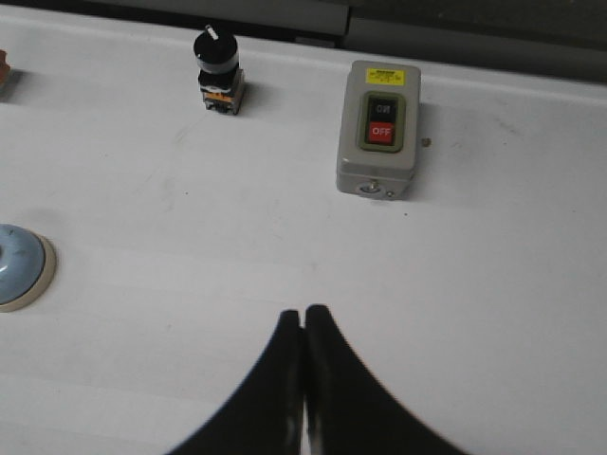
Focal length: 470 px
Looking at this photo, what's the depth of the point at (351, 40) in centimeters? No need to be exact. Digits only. 46
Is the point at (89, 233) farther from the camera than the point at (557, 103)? No.
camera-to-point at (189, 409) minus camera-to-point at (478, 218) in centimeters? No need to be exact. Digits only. -7
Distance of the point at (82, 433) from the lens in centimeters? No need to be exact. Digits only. 31
